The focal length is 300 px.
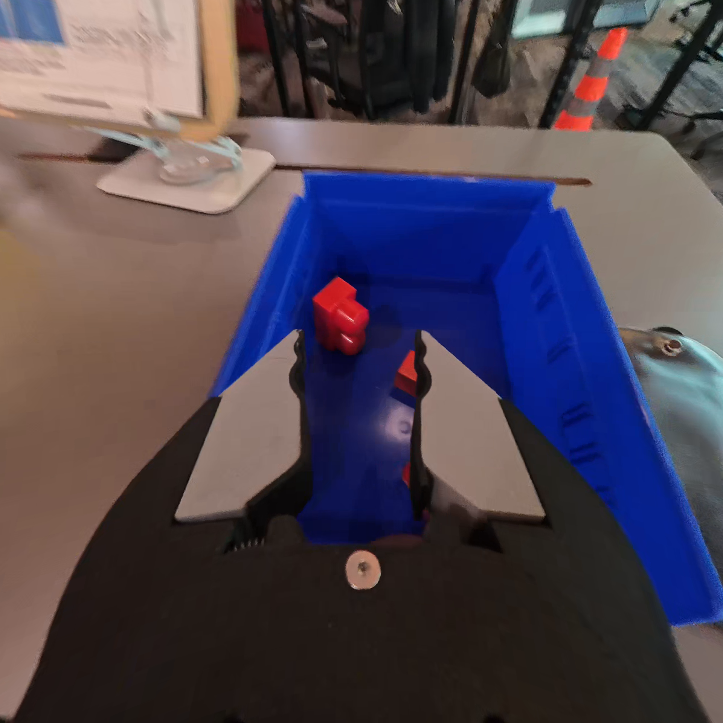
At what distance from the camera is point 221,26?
0.262 metres

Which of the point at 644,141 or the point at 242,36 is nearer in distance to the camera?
the point at 644,141

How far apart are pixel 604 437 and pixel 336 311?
0.186 m

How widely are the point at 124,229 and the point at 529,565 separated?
523 millimetres

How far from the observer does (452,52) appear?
122.6cm

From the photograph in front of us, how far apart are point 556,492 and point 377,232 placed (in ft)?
0.926

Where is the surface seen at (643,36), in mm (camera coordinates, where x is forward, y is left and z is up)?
(3210, -2987, 3437)

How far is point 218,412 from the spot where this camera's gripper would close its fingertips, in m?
0.083

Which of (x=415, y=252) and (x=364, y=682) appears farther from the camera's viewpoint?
(x=415, y=252)

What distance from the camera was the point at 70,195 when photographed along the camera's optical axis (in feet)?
1.445

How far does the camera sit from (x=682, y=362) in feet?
0.835

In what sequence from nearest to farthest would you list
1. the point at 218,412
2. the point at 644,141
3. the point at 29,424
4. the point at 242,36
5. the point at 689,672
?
1. the point at 218,412
2. the point at 689,672
3. the point at 29,424
4. the point at 644,141
5. the point at 242,36

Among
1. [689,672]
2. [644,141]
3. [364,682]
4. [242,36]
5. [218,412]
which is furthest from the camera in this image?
[242,36]

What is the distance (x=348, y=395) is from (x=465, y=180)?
0.205m

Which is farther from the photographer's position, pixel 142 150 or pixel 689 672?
pixel 142 150

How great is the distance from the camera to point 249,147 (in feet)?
1.658

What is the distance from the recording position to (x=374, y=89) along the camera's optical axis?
52.62 inches

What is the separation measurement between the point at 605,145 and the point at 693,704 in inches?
27.18

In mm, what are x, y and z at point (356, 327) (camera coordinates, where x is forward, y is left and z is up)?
(237, 4, 27)

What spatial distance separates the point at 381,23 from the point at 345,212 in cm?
145.3

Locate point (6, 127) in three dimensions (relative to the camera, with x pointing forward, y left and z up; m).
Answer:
(0.564, 0.660, 0.436)

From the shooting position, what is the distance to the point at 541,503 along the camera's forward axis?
0.209ft

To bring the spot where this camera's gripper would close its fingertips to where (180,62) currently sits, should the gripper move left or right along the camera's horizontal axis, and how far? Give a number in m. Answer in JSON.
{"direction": "left", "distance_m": 0.164}

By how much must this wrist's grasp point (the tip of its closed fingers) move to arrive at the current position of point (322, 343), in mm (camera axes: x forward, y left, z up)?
(133, 37, 3)

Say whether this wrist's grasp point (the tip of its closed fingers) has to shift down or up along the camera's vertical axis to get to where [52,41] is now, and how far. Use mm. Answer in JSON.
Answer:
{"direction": "up", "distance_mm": 295}

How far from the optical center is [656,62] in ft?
9.187

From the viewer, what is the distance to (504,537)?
0.190ft
